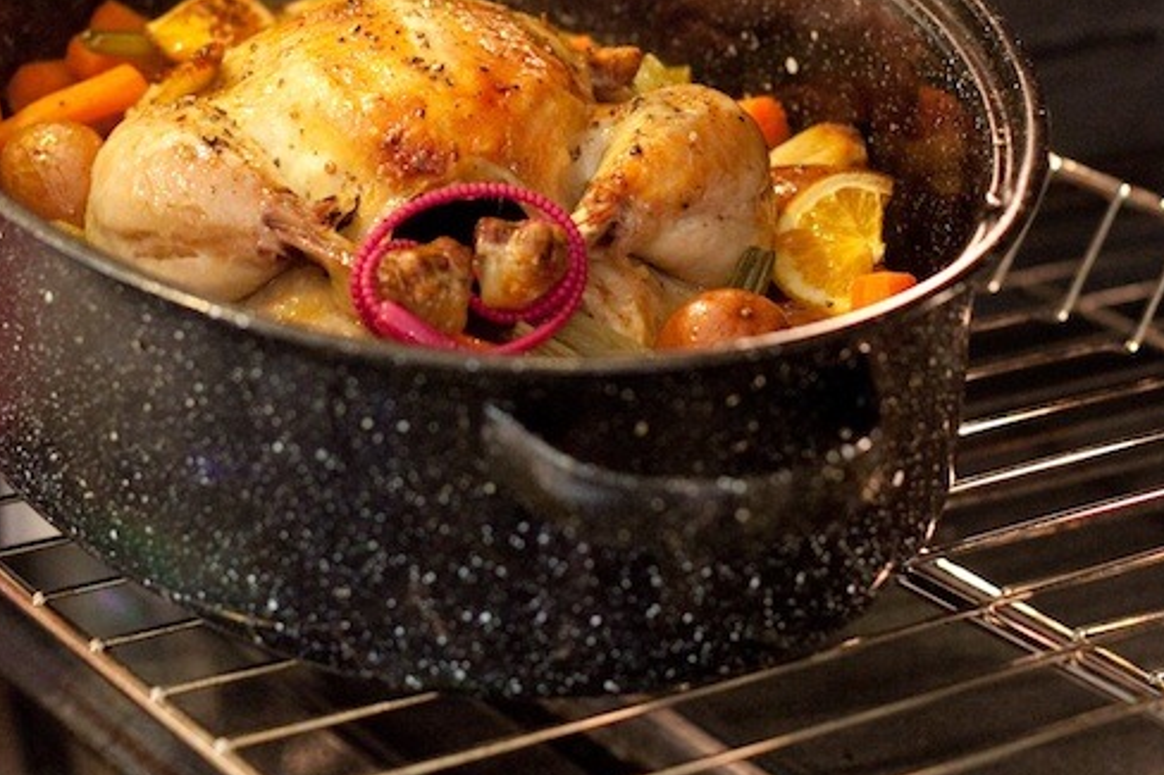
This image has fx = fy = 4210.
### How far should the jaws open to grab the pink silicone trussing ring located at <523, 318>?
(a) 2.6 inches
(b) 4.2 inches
a

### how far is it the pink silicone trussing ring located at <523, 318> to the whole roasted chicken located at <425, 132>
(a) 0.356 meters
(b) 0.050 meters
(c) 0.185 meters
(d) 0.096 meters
d

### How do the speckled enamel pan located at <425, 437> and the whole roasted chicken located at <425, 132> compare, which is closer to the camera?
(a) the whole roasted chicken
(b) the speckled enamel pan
b

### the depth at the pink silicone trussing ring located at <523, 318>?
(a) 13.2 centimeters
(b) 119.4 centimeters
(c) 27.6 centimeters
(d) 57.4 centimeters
b

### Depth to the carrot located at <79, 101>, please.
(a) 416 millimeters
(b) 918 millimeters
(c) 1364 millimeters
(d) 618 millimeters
c

